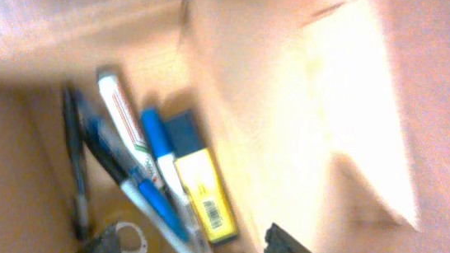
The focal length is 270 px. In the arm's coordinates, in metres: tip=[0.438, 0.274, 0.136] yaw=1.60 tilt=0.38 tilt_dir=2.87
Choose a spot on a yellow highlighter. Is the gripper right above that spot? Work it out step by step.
Yellow highlighter: pixel (196, 171)
Spot straight below the gripper: (178, 176)
Offset right in the image ~ 0.014 m
Offset up in the image ~ 0.005 m
Image right, in the arm's axes = (cos(yaw), sin(yaw)) = (cos(1.60), sin(1.60)) = (-0.029, 1.000)
Image up, in the arm's axes = (-sin(yaw), cos(yaw)) = (-1.000, -0.029)
Move = offset right * image right + offset up * image up = 0.014 * (-0.029, 1.000) + 0.005 * (-1.000, -0.029) = (-0.005, 0.014) m
Goal = tip + move = (0.438, 0.274) + (-0.005, 0.014) = (0.433, 0.288) m
Length of the move = sqrt((-0.005)**2 + 0.014**2) = 0.015 m
Lined up (within 0.02 m)? 0.015 < 0.02, so yes
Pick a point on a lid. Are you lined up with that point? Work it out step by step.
Lid: pixel (180, 125)
Spot straight below the gripper: (178, 176)
Offset right in the image ~ 0.001 m
Offset up in the image ~ 0.040 m
Image right, in the arm's axes = (cos(yaw), sin(yaw)) = (cos(1.60), sin(1.60)) = (-0.029, 1.000)
Image up, in the arm's axes = (-sin(yaw), cos(yaw)) = (-1.000, -0.029)
Move = offset right * image right + offset up * image up = 0.001 * (-0.029, 1.000) + 0.040 * (-1.000, -0.029) = (-0.040, 0.000) m
Goal = tip + move = (0.438, 0.274) + (-0.040, 0.000) = (0.398, 0.274) m
Length of the move = sqrt((-0.040)**2 + 0.000**2) = 0.040 m
Lined up (within 0.02 m)? 0.040 >= 0.02, so no
